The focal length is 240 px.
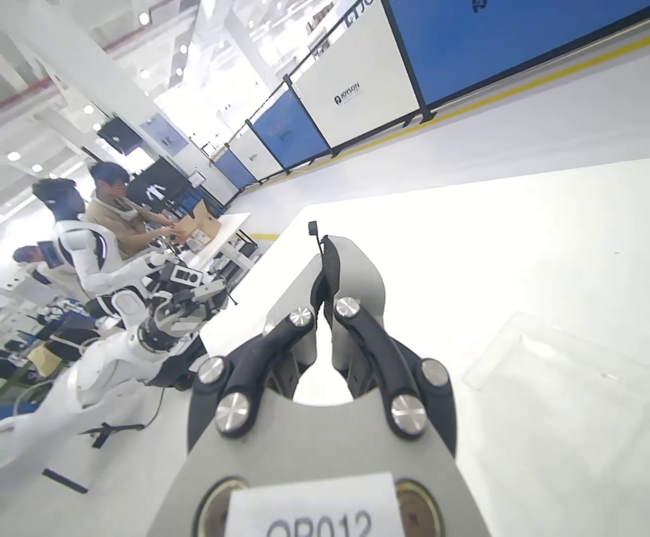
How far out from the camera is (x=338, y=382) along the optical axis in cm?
34.1

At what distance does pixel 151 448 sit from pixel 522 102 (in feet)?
11.95

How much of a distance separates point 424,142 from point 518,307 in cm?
209.9

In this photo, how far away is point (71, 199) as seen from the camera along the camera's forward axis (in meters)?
1.32

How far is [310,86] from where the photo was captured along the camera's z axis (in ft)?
8.84

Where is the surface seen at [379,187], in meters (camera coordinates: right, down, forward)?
(0.433, -0.578, 1.989)

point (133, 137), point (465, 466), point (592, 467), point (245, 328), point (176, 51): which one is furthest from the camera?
point (176, 51)

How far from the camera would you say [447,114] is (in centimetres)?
204.5

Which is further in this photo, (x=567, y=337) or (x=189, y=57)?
(x=189, y=57)

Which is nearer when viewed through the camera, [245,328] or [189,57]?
[245,328]

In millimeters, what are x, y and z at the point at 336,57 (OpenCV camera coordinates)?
(73, -1978, 2293)

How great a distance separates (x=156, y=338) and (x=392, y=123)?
2871 mm

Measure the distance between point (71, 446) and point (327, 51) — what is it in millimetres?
5065

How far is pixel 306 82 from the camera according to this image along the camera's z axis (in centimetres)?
268.3

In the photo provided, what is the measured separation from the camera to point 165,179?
354.1 centimetres

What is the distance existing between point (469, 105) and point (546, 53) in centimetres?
49.1

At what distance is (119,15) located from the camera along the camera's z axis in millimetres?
3830

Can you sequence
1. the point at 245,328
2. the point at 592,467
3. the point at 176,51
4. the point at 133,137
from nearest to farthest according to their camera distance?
1. the point at 592,467
2. the point at 245,328
3. the point at 133,137
4. the point at 176,51

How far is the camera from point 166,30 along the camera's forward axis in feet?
14.98

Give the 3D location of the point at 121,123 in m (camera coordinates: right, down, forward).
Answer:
(-3.673, -2.304, 3.957)

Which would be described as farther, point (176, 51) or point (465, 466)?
point (176, 51)

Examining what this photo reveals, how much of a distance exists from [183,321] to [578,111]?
200.6 centimetres

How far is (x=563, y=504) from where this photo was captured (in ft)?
0.56
